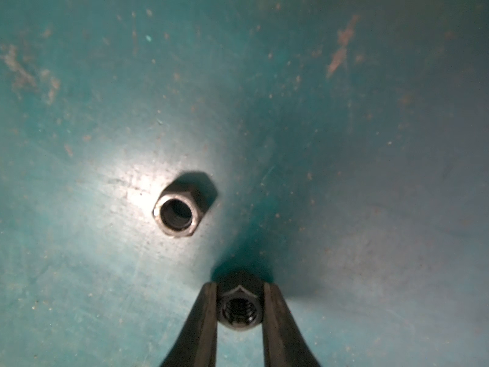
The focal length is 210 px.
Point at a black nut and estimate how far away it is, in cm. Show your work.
Pixel: (240, 288)
Edges: (217, 300), (263, 301)
Span in pixels = √((263 - 217)² + (301 - 300)²) = 46 px
Physical span ≈ 1.9 cm
Depth = focal length × physical span / span in pixels = 210 × 1.9 / 46 = 8.7 cm
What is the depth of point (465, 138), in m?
0.071
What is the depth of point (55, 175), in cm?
8.7
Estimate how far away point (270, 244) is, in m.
0.088
